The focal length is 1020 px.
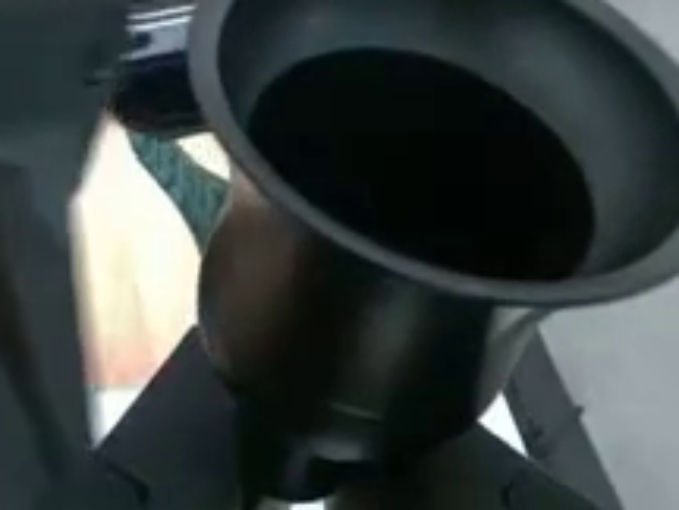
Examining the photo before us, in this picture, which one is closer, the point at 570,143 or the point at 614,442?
the point at 570,143

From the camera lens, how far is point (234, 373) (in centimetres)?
8.0

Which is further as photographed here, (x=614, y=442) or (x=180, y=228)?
(x=614, y=442)

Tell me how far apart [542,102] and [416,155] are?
12 mm

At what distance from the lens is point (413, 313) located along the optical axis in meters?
0.067

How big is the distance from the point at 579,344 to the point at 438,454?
1657mm

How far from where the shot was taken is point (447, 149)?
92mm

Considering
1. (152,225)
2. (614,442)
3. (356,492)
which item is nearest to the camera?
(356,492)

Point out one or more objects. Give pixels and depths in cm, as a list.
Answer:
- slim black stemmed holder (454, 181): 9.3 cm
- cup (297, 454): 8.4 cm

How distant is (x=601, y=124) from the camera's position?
3.32 inches

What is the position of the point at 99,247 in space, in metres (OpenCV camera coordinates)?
(-0.136, -0.004, 0.562)

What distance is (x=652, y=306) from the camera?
177.4cm

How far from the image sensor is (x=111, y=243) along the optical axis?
0.565 meters

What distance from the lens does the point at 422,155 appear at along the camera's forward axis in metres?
0.092

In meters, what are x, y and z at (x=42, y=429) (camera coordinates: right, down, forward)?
(-0.037, 0.022, 0.123)

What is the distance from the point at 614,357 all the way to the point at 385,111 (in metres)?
1.666

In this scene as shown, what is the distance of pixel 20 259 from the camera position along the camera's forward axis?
0.417ft
